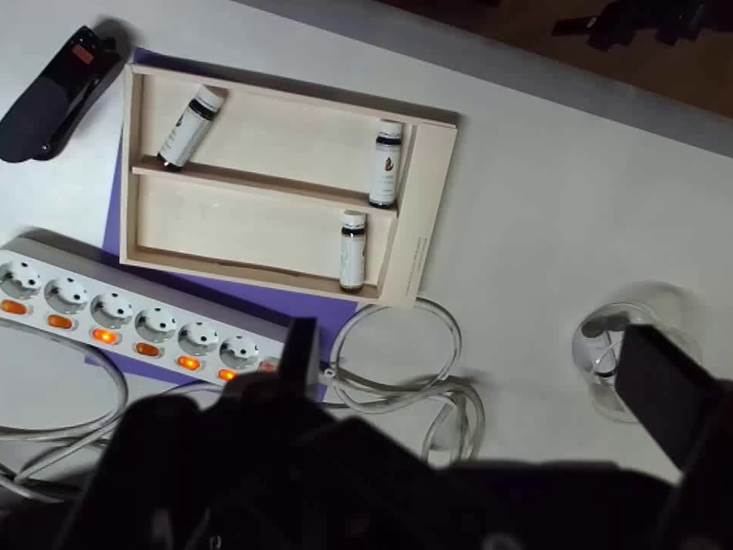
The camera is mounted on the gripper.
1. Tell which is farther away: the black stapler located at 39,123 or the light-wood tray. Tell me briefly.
The light-wood tray is the farther one.
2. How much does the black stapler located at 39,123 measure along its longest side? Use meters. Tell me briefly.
0.126 m.
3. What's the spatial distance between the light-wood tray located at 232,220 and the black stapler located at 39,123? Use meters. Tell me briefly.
0.178 m
